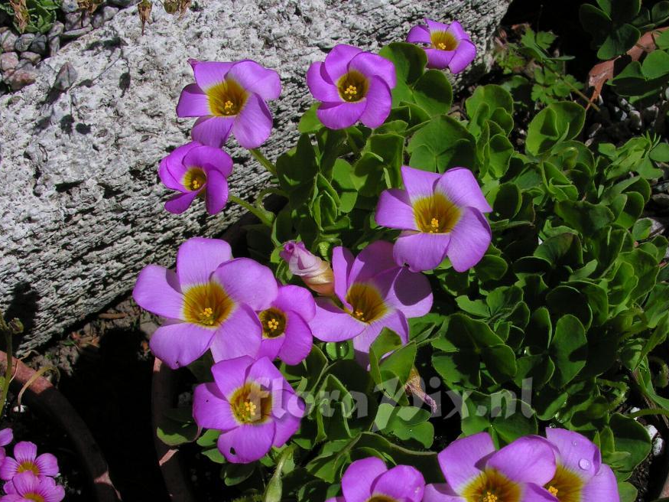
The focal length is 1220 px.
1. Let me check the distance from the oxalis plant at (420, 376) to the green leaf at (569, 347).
1.9 inches
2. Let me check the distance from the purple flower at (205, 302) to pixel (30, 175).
4.3 inches
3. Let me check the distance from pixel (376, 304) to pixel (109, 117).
5.2 inches
